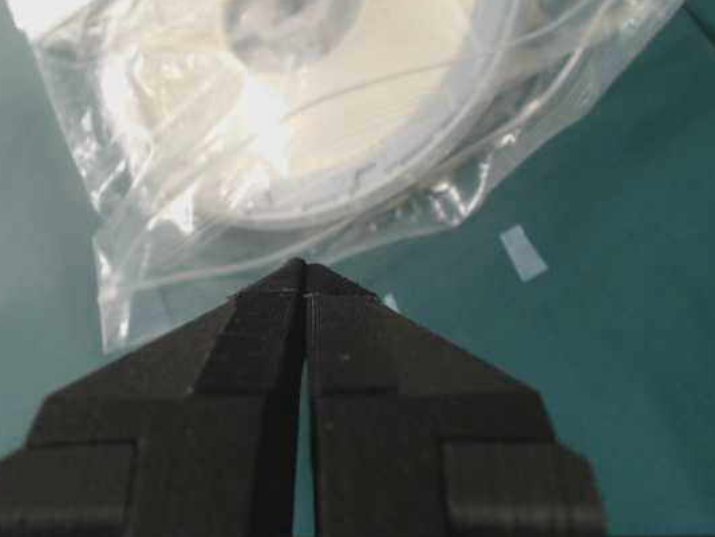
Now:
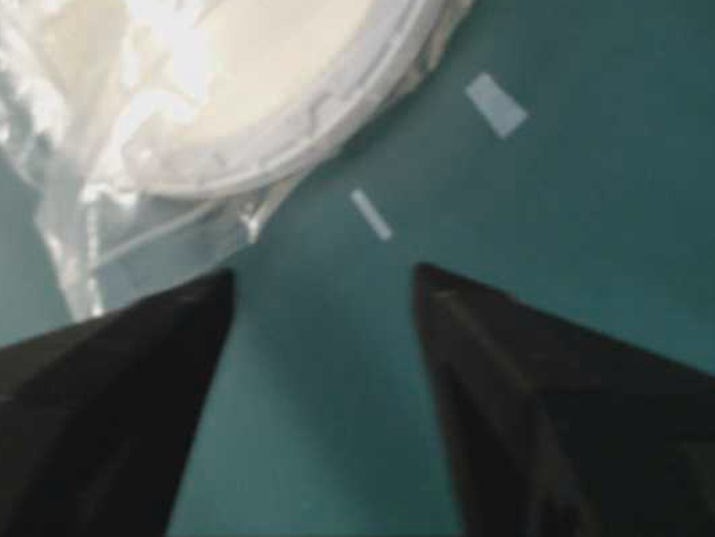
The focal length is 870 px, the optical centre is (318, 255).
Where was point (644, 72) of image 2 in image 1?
[646, 259]
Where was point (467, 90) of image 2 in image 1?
[501, 235]
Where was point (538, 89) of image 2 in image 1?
[559, 249]
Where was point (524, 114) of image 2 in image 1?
[545, 266]
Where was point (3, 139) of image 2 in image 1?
[86, 169]
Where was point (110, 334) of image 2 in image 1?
on the gripper
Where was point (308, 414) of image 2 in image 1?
[297, 469]
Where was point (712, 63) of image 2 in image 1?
[700, 266]
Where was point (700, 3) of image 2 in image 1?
[701, 218]
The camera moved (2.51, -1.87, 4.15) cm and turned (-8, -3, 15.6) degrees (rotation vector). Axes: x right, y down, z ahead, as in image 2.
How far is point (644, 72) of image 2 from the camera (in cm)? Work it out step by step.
Same point in image 1: (646, 259)
Lens distortion: small
Corrected for the turn = (646, 259) rotated by (8, 3, -15.6) degrees = (676, 38)
Parallax in y = 38 - 72 = -34 px
Pixels from centre = 38 - 255 = -217 px
Depth = (focal length × move down - pixels from centre × move ahead) / parallax = (870 × (-1.87) - (-217) × 4.15) / (-34) = (-1626.9 - (-900.55)) / (-34) = -726.35 / (-34) = 21.4 cm
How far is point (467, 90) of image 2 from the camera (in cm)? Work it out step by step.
Same point in image 1: (501, 235)
Lens distortion: small
Corrected for the turn = (501, 235) rotated by (8, 3, -15.6) degrees = (523, 56)
Parallax in x = 523 - 467 = 56 px
Pixels from centre = 523 - 318 = 205 px
Depth = (focal length × move right - pixels from centre × move ahead) / parallax = (870 × 2.51 - 205 × 4.15) / 56 = (2183.7 - 850.75) / 56 = 1332.95 / 56 = 23.8 cm
